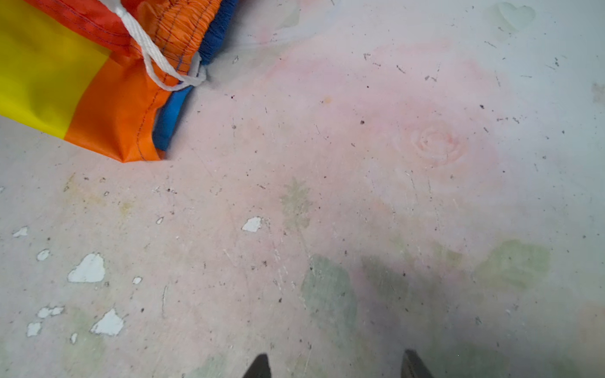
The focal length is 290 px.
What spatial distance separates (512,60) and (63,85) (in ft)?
1.079

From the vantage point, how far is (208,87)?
0.238 metres

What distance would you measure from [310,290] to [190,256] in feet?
0.254

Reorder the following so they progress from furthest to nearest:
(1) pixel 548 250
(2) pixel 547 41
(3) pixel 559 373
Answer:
(2) pixel 547 41
(1) pixel 548 250
(3) pixel 559 373

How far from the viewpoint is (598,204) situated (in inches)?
6.96

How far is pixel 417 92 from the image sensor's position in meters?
0.222

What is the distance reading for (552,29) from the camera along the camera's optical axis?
0.240m

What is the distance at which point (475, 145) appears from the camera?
0.659ft

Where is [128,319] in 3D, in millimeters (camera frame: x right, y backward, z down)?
(-99, -175, 71)

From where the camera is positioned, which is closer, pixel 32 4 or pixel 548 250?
pixel 548 250

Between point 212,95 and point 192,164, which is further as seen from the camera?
point 212,95

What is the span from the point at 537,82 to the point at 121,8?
302 mm

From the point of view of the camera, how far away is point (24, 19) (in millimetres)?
192

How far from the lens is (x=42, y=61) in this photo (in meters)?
0.196

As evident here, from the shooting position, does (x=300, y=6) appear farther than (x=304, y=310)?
Yes

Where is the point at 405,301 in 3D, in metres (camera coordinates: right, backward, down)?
(0.062, -0.165, 0.063)

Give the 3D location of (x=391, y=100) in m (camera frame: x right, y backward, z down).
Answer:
(0.070, -0.221, -0.064)

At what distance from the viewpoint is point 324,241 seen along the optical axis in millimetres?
183

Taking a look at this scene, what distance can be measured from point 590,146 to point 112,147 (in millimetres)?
339

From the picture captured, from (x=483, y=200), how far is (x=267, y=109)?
6.51 inches

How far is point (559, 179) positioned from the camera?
0.186 meters

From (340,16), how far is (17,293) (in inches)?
11.58

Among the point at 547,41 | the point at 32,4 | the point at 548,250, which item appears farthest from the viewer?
the point at 547,41
